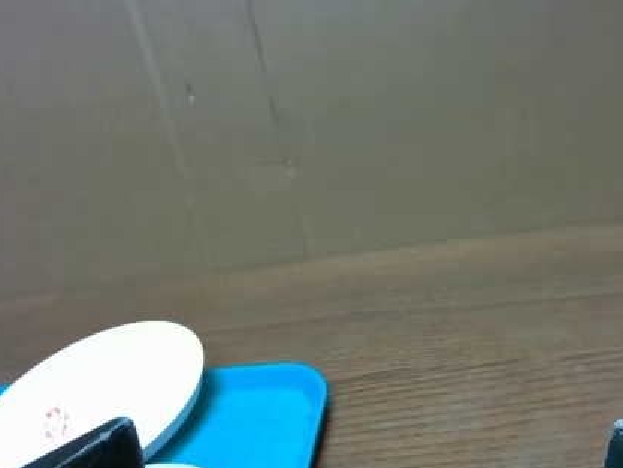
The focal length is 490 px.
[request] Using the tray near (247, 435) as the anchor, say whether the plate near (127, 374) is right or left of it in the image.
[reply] Left.
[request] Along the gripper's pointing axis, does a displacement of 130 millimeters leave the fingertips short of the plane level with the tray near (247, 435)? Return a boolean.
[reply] True
